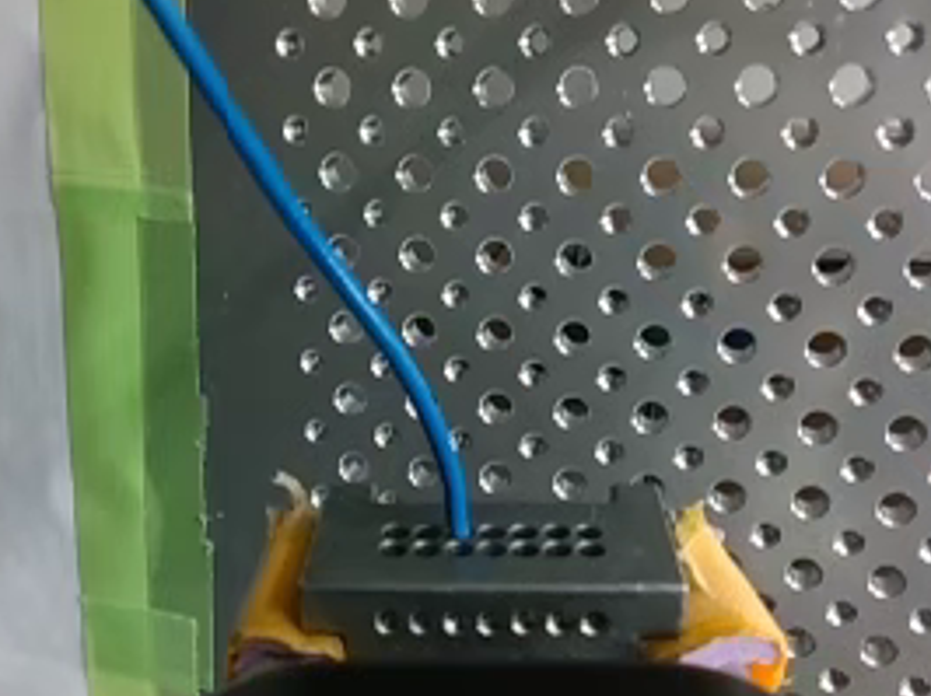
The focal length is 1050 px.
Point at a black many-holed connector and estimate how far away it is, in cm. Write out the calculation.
Position in the image: (495, 564)
Endpoints: (309, 571), (680, 575)
Size in the image = sqrt((680 - 309)^2 + (575 - 571)^2) = 371 px
True size: about 4.0 cm
Distance = focal length * true size / size in the image = 1050 * 4.0 / 371 = 11.3 cm
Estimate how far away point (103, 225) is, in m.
0.282
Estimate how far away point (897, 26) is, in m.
0.226
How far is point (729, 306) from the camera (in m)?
0.253
